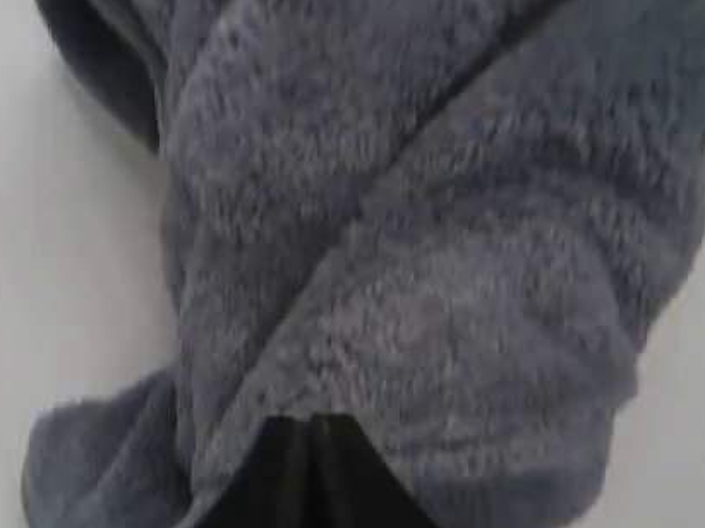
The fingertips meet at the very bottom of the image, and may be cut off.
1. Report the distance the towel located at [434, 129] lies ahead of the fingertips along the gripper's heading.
6.6 cm
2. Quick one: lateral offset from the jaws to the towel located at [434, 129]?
Right: 2.5 cm
